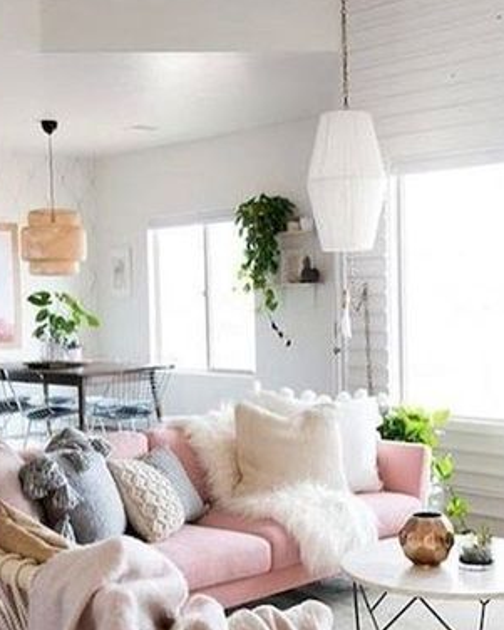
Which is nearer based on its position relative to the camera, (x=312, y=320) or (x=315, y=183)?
(x=315, y=183)

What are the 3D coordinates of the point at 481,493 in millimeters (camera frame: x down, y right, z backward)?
(1000, 1286, -5512)

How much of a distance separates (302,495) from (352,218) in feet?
5.36

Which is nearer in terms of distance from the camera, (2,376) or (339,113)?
(339,113)

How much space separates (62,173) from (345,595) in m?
5.83

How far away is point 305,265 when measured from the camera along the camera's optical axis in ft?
23.9

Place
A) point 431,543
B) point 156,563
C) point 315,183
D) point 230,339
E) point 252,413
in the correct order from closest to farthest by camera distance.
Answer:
point 156,563
point 431,543
point 252,413
point 315,183
point 230,339

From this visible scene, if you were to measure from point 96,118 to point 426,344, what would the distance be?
126 inches

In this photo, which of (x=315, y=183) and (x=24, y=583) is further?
(x=315, y=183)

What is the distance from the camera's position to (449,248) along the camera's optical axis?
19.2 ft

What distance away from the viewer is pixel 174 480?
13.5 feet

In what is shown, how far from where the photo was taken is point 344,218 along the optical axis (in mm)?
5144

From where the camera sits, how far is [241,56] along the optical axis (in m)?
5.83

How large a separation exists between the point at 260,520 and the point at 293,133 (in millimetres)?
4166

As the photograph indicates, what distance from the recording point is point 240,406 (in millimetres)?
4470

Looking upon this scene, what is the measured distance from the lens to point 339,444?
14.4 feet

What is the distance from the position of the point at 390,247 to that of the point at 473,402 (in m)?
1.06

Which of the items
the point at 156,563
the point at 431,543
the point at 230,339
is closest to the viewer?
the point at 156,563

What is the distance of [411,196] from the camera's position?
5955 millimetres

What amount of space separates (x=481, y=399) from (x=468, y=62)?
1.87 meters

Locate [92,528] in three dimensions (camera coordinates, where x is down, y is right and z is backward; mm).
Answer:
(766, -569, -3599)

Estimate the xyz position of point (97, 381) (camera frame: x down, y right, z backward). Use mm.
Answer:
(440, -1013, -6673)

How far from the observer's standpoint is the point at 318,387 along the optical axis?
747 cm
